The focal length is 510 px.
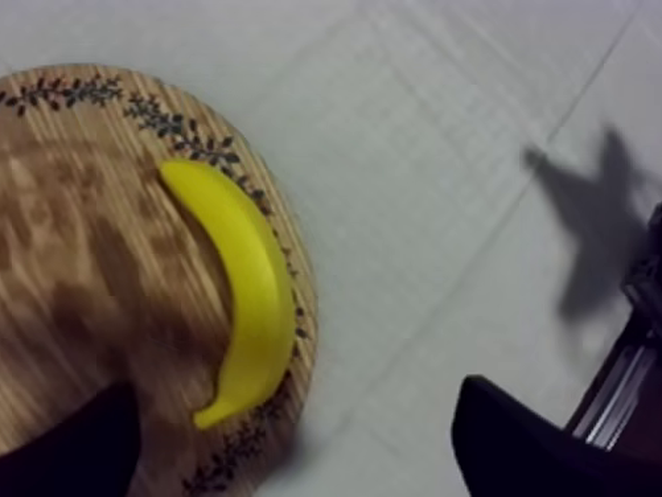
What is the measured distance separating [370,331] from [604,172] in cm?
24.3

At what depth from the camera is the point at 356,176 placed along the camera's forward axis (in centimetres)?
34.0

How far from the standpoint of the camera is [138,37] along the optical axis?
12.03 inches

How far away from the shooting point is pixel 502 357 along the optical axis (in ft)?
1.139

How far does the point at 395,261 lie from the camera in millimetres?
339

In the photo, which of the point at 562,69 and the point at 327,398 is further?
the point at 562,69

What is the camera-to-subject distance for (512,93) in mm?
374

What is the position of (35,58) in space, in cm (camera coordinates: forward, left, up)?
(28.0, 19.3, 12.7)

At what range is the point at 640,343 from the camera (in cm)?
36.6

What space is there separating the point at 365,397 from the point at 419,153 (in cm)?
17.0

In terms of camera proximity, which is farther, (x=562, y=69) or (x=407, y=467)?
(x=562, y=69)

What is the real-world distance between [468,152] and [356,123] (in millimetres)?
86

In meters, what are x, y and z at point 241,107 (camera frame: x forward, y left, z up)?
(0.326, 0.058, 0.093)

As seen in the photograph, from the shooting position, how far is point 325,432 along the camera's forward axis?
31.6 cm

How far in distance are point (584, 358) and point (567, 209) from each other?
11.8cm

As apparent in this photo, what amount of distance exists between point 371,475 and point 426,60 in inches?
11.76

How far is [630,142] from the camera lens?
39.4cm

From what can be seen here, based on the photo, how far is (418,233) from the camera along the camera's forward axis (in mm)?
344

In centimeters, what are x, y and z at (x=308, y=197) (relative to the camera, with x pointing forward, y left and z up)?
(33.1, 1.4, 3.3)

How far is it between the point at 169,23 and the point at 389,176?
0.606 feet
